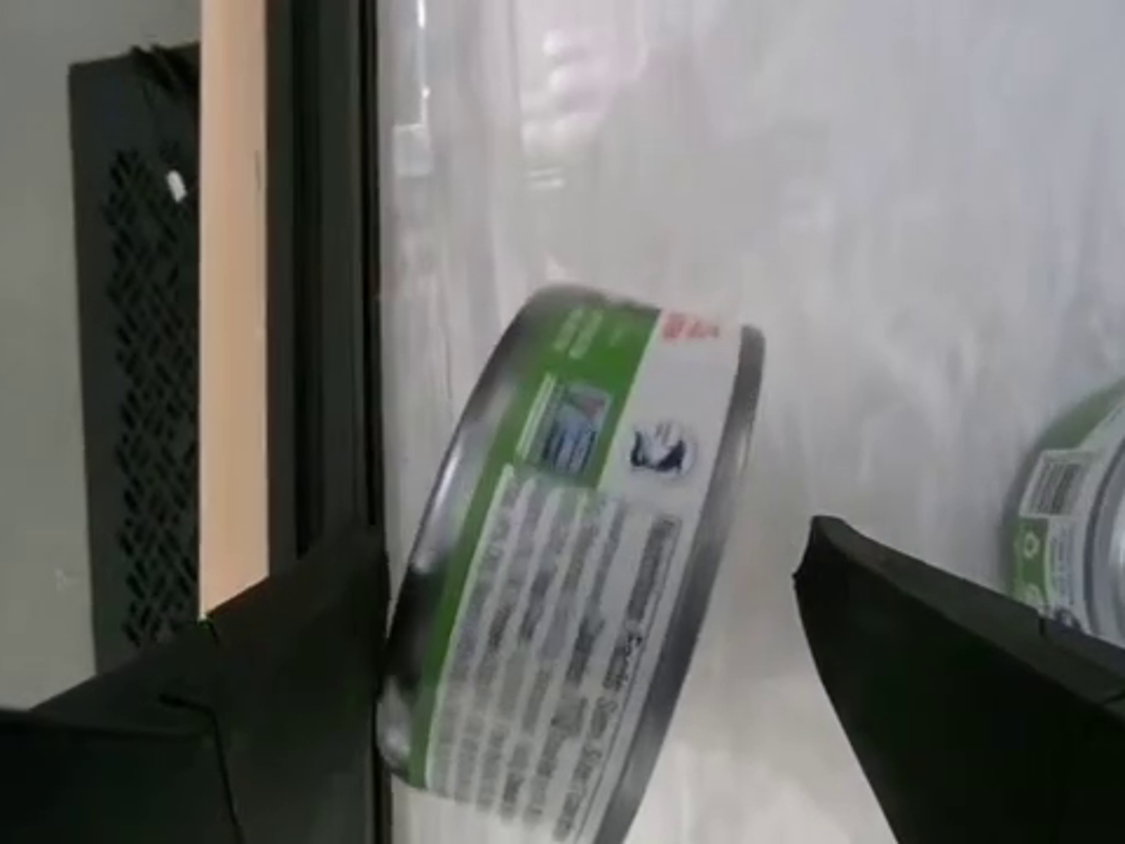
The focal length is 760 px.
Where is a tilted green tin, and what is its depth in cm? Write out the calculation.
Position in the image: (570, 575)
Opposite edges: (415, 535), (701, 617)
Span in pixels = sqrt((701 - 415)**2 + (617 - 535)**2) = 298 px
Actual span ~ 3.5 cm
Depth = focal length * actual span / span in pixels = 760 * 3.5 / 298 = 8.9 cm
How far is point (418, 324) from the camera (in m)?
0.177
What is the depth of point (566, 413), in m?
0.090
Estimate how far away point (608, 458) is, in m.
0.087
